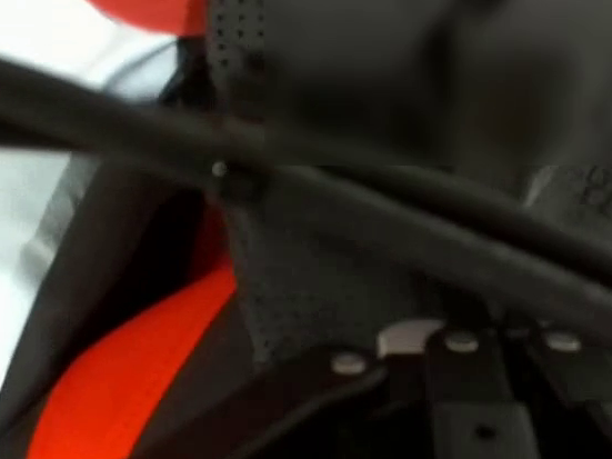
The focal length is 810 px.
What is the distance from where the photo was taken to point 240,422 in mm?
107

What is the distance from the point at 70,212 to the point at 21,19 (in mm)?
62

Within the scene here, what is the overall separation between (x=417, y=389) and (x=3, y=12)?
198 mm

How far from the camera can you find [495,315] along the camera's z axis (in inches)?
5.58

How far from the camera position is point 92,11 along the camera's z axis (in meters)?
0.255

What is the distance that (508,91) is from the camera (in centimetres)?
18.4

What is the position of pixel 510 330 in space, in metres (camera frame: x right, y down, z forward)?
(0.035, 0.017, 0.139)

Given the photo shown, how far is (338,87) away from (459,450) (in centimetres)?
10.7

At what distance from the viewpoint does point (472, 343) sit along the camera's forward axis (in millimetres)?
129

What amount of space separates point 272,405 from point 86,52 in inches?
6.98

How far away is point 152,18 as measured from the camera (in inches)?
9.88

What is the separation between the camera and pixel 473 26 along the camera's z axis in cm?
18.6

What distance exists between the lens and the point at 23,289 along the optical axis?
0.868 feet

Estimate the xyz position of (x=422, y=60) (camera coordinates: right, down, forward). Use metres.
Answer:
(0.026, -0.038, 0.184)

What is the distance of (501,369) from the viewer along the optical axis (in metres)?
0.120

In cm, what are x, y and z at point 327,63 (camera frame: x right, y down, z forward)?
(0.5, -3.8, 18.5)

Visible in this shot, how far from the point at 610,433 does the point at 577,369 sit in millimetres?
22
